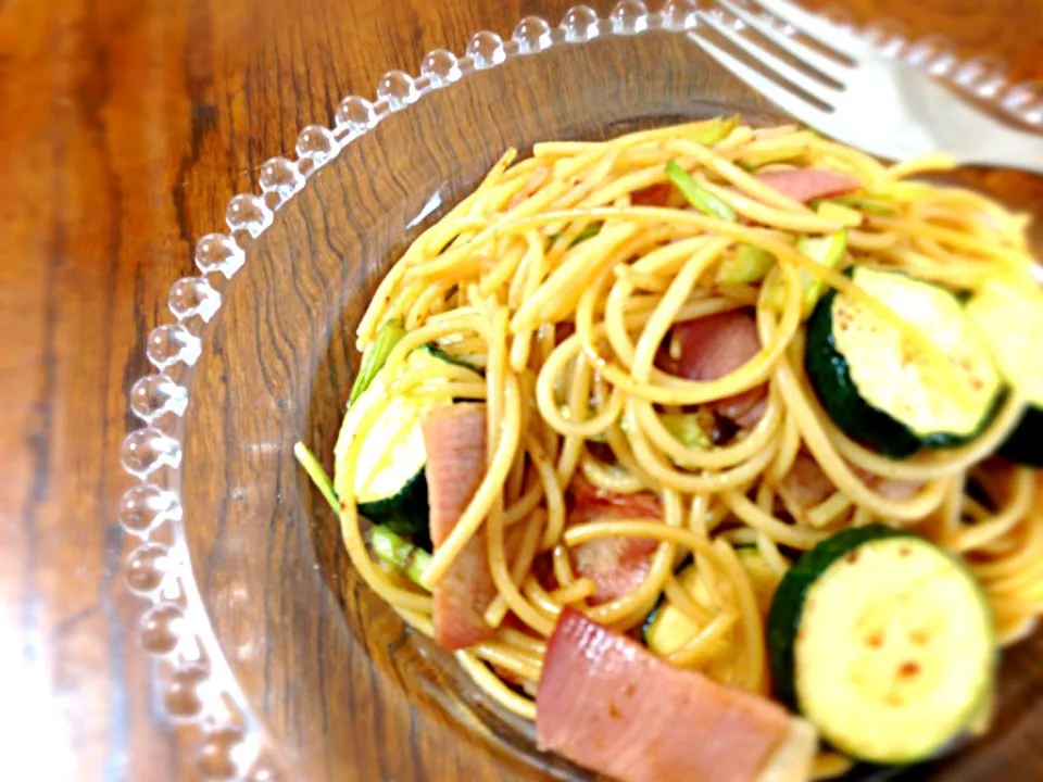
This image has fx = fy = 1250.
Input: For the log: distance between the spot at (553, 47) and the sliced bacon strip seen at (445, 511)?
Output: around 0.129 m
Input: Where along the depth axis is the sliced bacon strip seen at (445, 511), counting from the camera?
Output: around 0.229 m
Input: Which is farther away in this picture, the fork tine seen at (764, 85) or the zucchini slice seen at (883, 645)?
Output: the fork tine
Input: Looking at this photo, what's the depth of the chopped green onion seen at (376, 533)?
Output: around 0.251 m
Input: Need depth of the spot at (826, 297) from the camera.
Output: around 0.220 m
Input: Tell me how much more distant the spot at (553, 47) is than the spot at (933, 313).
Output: around 0.090 m
